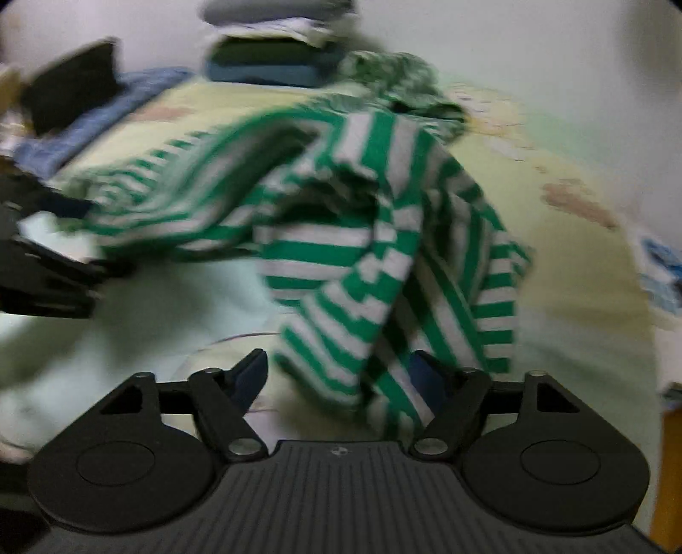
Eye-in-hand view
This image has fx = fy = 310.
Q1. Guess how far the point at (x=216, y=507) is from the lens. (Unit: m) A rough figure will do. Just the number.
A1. 0.04

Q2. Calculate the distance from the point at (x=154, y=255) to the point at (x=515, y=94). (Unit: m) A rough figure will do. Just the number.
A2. 0.68

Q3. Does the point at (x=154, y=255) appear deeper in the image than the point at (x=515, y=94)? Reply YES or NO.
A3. NO.

